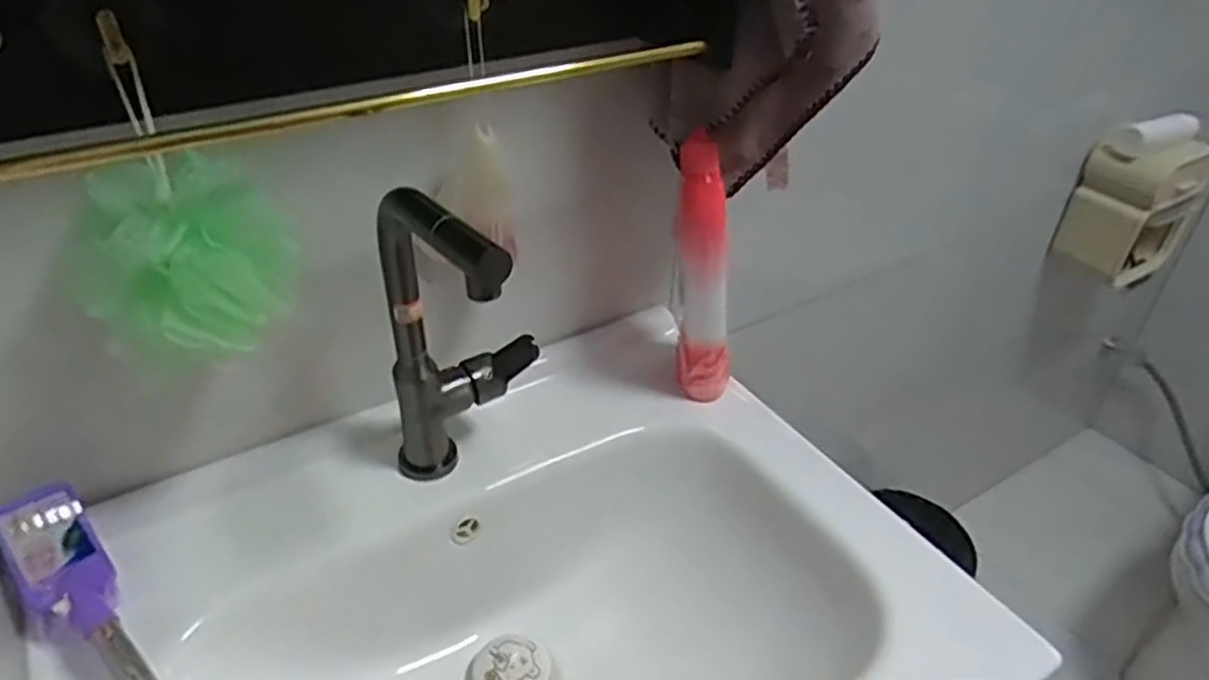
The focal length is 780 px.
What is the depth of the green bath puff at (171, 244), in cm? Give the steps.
Edges: (72, 259), (297, 261)
Physical size ≈ 13.6 cm
Size in pixels = √((297 - 72)² + (261 - 259)²) = 225 px
Depth = focal length × physical size / size in pixels = 780 × 13.6 / 225 = 47.1 cm
